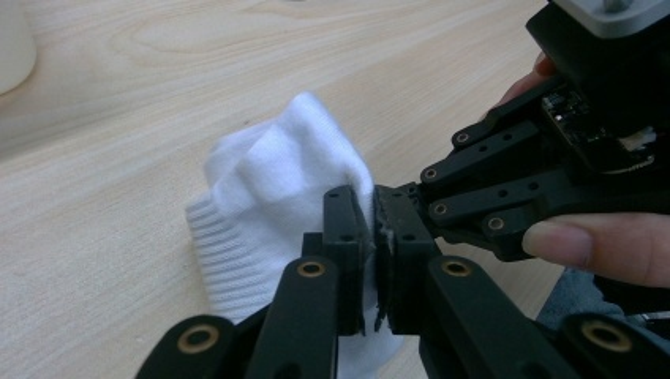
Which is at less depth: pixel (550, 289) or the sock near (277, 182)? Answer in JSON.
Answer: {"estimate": "sock near (277, 182)"}
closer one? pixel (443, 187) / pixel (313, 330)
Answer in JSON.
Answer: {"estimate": "pixel (313, 330)"}
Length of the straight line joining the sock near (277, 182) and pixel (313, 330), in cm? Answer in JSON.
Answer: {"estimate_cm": 5.6}
